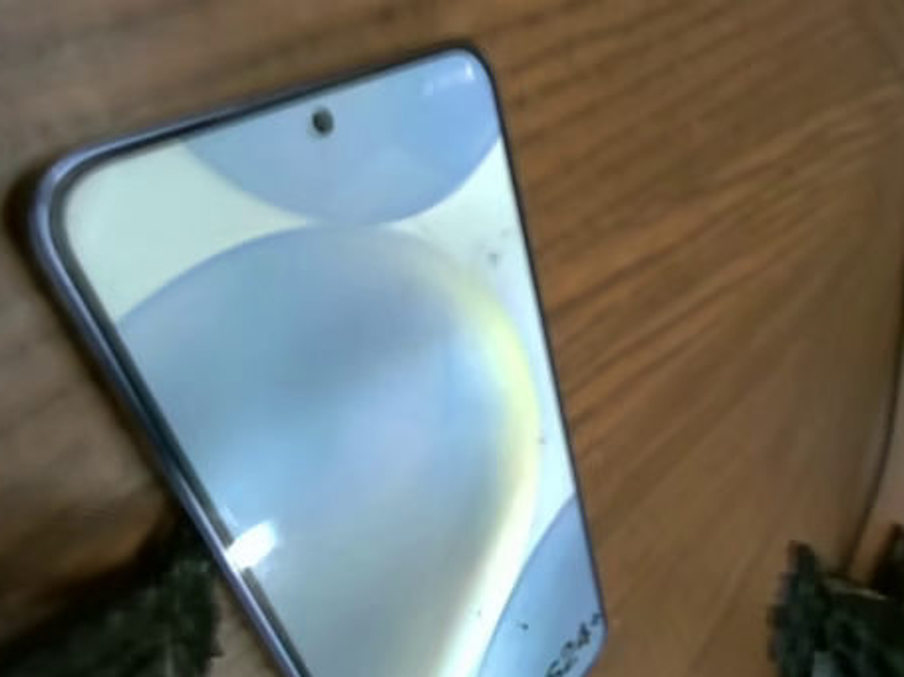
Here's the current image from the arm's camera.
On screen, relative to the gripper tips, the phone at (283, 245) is higher.
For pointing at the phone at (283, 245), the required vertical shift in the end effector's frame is up.
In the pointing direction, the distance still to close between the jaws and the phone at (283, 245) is 2.0 cm.
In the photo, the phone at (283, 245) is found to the left of the gripper.
